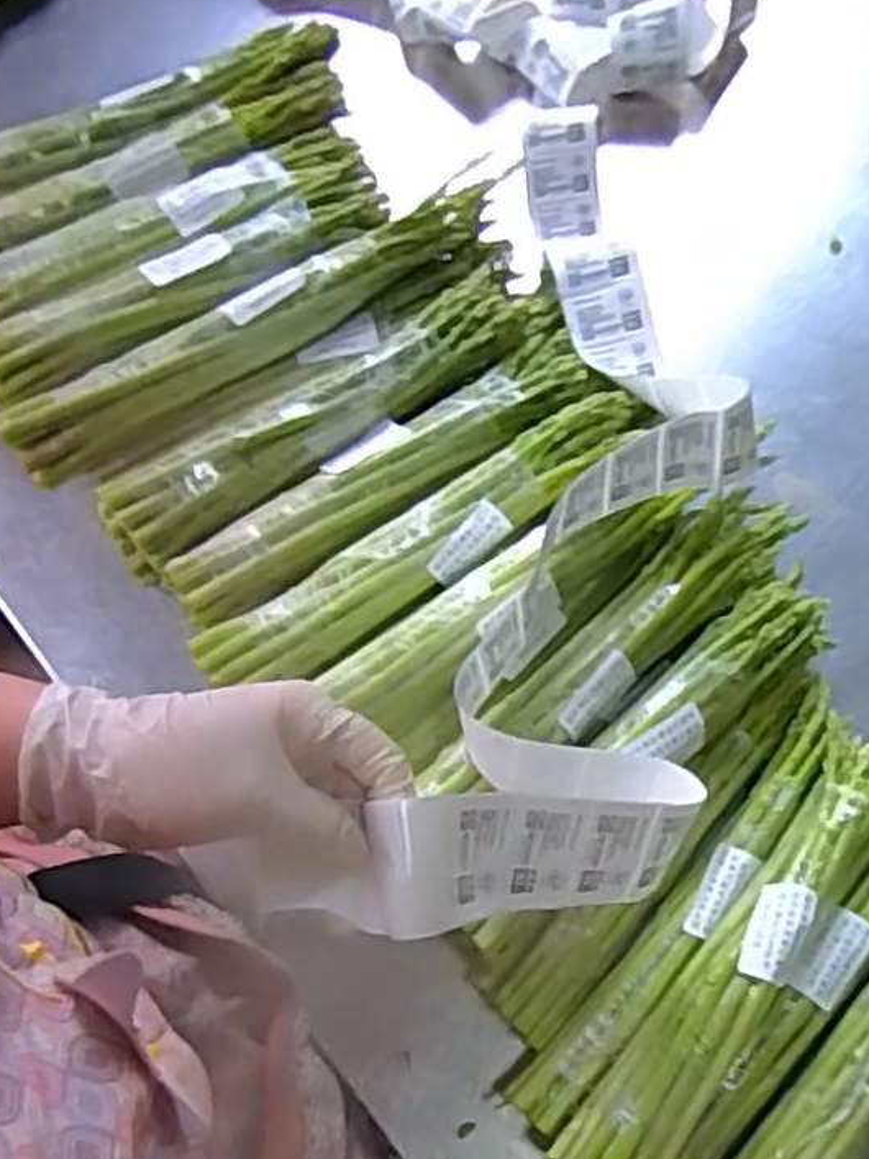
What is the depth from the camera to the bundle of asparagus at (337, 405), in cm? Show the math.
Edges: (115, 542), (523, 307)
True size parallel to the image plane: about 26.8 cm
Size in pixels = sqrt((523 - 115)^2 + (542 - 307)^2) = 471 px
Focal length: about 1070 px
Depth = focal length * true size / size in pixels = 1070 * 26.8 / 471 = 60.9 cm
